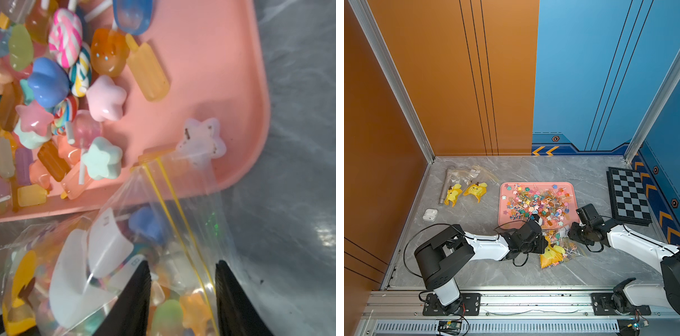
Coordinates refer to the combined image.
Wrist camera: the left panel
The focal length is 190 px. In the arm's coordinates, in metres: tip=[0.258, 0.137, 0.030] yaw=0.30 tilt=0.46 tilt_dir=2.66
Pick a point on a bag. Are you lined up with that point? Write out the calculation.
Bag: pixel (123, 255)
Spot straight below the gripper: (194, 249)
Error right in the image ~ -0.022 m
Error up in the image ~ 0.015 m (as if seen from straight overhead; perspective puts the point's pixel below the landing spot)
Image right, in the arm's axes = (cos(yaw), sin(yaw)) = (cos(0.30), sin(0.30)) = (0.955, 0.296)
Image up, in the arm's axes = (-sin(yaw), cos(yaw)) = (-0.296, 0.955)
Move = error right * image right + error up * image up = -0.022 * (0.955, 0.296) + 0.015 * (-0.296, 0.955) = (-0.025, 0.008) m
New position = tip + move = (0.258, 0.137) + (-0.025, 0.008) = (0.233, 0.145) m
Length of the move = sqrt((-0.025)**2 + 0.008**2) = 0.026 m
Lined up (within 0.02 m)? 0.026 >= 0.02, so no
